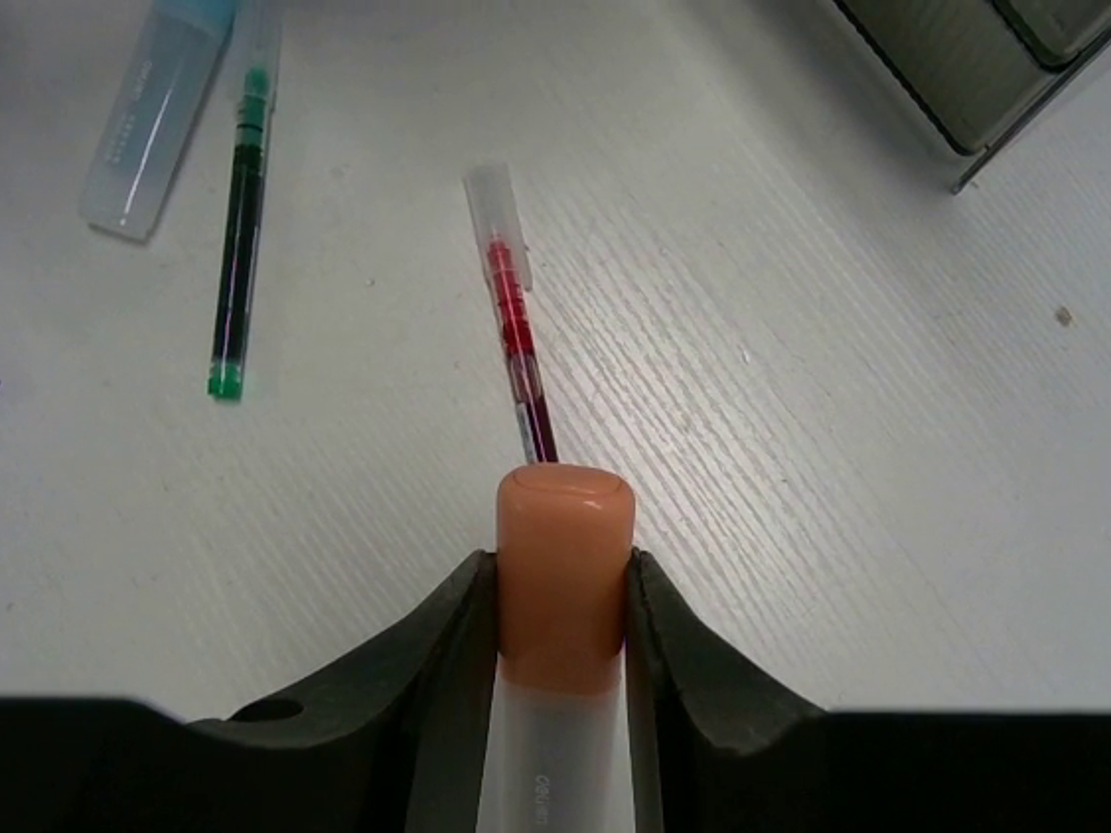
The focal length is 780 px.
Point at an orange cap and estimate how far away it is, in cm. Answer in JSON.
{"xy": [567, 518], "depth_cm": 12.7}
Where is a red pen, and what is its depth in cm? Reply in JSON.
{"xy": [488, 186], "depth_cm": 26.4}
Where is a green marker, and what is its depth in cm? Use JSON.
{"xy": [237, 241], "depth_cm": 25.6}
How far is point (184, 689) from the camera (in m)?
0.249
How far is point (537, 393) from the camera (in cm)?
25.4
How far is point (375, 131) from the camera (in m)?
0.267
